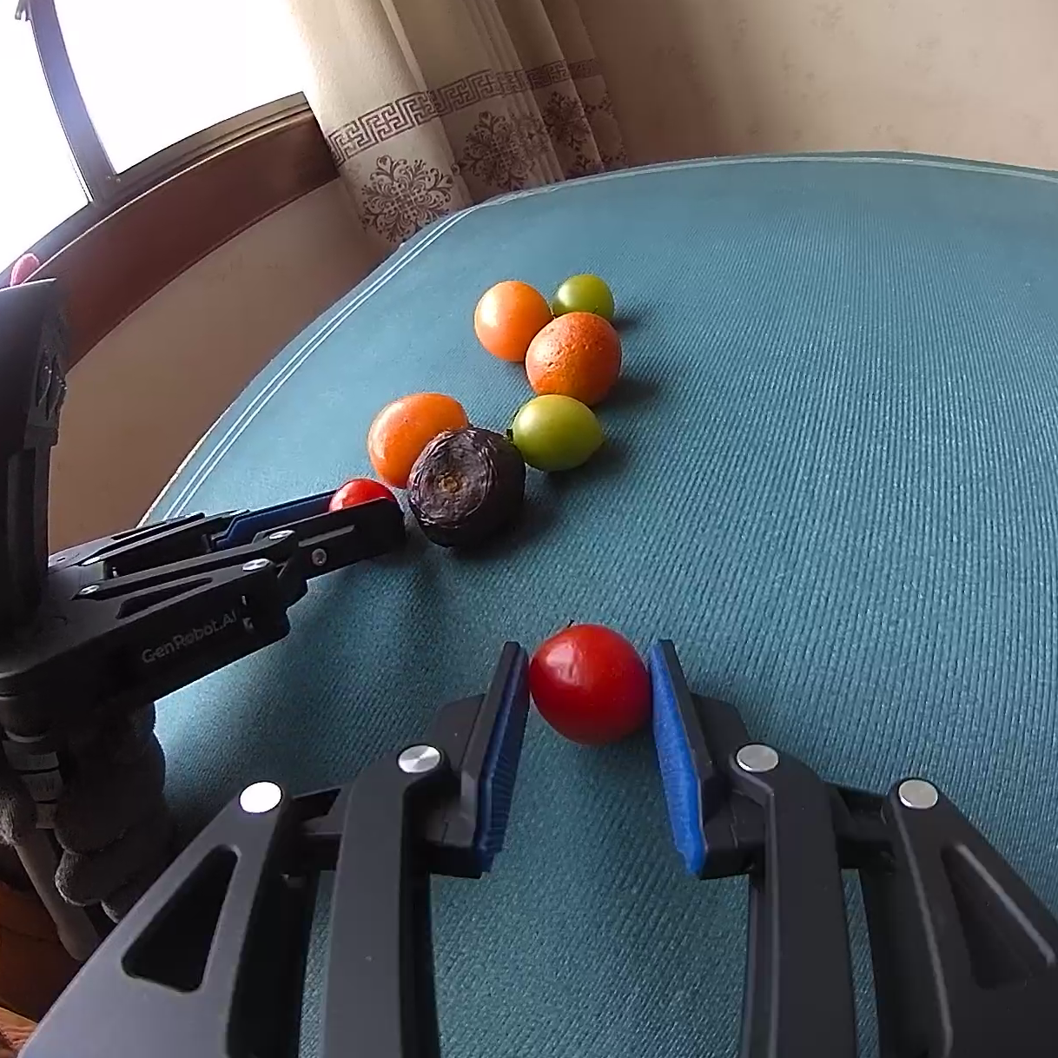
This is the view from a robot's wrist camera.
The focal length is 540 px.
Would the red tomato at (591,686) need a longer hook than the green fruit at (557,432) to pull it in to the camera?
no

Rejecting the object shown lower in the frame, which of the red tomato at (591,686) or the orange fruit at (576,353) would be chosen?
the orange fruit

